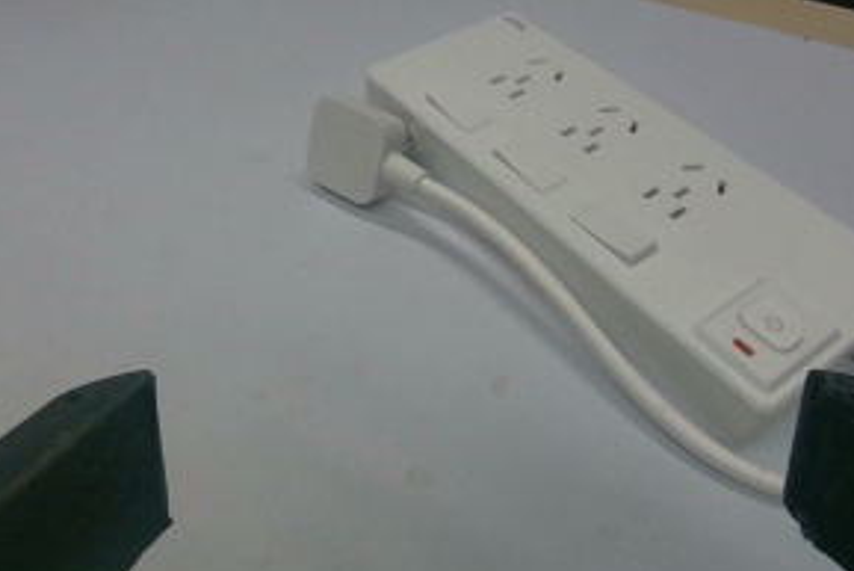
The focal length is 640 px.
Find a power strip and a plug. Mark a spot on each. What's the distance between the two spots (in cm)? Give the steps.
Power strip: at (734, 288), depth ≈ 20.6 cm
Plug: at (359, 134), depth ≈ 24.7 cm
Offset in the image plane ≈ 13.9 cm
Depth offset = 24.7 - 20.6 = 4.1 cm
Straight-line distance = √(offset in the image plane² + depth offset²) = √(13.9² + 4.1²) = 14.5 cm
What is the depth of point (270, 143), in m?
0.292
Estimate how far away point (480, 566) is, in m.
0.181
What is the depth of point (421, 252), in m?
0.251
